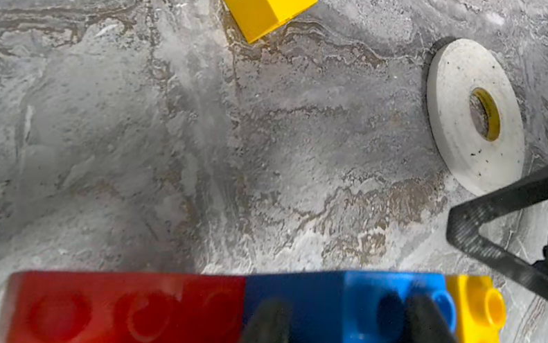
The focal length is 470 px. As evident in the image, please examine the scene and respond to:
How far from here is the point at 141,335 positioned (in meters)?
0.102

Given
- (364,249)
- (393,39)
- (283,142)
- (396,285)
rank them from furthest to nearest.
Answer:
(393,39), (364,249), (283,142), (396,285)

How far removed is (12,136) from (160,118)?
0.173 ft

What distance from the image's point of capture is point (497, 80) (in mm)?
354

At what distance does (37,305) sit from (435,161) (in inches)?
10.34

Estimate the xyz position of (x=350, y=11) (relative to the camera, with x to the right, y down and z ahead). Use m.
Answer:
(0.049, -0.097, 0.285)

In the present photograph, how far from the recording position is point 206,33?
9.03 inches

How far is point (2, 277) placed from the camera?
180 mm

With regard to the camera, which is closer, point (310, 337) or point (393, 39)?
point (310, 337)

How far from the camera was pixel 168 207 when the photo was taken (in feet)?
0.694

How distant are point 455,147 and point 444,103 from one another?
0.098ft

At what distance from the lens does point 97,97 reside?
20.0 centimetres

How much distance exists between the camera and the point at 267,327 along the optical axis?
92 millimetres

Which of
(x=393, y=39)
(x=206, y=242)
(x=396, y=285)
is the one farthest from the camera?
(x=393, y=39)

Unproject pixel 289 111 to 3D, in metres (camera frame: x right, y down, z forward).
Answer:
(0.009, -0.031, 0.250)

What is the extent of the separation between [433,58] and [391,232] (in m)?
0.129

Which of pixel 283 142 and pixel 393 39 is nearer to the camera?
pixel 283 142

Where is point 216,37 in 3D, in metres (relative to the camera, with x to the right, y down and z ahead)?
(-0.028, -0.064, 0.232)

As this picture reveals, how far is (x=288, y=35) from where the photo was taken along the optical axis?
25.5cm

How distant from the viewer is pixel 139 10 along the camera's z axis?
8.36 inches

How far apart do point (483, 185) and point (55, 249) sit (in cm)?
26.6

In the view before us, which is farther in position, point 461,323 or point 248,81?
point 248,81

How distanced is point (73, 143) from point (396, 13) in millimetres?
219
